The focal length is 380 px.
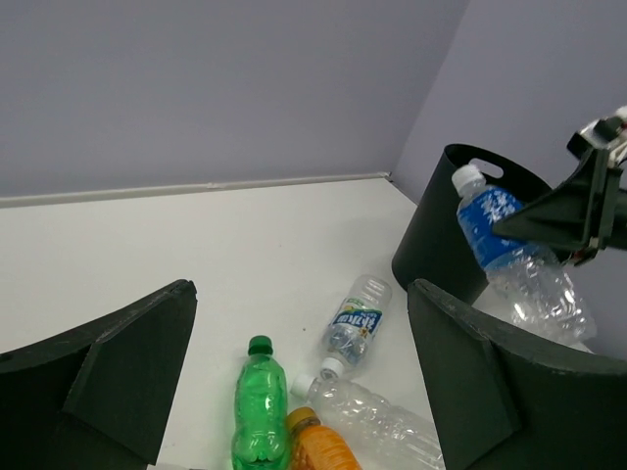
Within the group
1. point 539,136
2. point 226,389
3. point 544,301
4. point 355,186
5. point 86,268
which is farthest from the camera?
point 355,186

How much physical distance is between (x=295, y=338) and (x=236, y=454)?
0.20 meters

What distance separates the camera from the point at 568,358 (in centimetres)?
7.0

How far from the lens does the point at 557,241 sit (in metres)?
0.36

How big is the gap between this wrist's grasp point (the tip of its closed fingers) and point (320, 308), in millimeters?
480

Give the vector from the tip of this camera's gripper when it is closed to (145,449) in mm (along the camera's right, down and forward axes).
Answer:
(-42, 42, -44)

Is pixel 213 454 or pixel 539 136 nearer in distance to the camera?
pixel 213 454

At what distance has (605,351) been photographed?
2.502 ft

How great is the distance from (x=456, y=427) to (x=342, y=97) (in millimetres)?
857

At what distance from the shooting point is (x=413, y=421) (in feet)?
1.50

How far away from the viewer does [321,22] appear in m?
0.73

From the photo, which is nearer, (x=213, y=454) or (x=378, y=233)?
(x=213, y=454)

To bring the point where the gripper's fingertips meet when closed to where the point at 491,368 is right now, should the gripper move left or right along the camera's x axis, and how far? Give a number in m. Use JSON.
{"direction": "right", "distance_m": 0.043}

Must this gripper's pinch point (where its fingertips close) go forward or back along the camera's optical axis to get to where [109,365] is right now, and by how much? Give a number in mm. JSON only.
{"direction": "back", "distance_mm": 62}

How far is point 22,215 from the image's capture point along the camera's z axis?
1.944 ft

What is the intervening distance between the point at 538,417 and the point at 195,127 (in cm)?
76.1

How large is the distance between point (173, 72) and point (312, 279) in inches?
16.75

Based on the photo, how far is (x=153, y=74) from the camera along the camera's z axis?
633mm

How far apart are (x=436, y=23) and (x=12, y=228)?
930 millimetres

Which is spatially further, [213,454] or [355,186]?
[355,186]

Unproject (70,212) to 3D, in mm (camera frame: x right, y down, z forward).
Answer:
(-408, -46, 628)

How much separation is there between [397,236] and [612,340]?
0.47m

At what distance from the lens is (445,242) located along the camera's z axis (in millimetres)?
628

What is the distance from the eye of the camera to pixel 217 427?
16.83 inches

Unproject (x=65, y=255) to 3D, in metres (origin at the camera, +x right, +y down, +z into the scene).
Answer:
(-0.369, 0.021, 0.558)

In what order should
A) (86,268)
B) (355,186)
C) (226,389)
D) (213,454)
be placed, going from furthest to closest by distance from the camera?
(355,186) → (86,268) → (226,389) → (213,454)

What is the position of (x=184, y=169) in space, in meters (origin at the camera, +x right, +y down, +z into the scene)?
(-0.268, -0.144, 0.777)
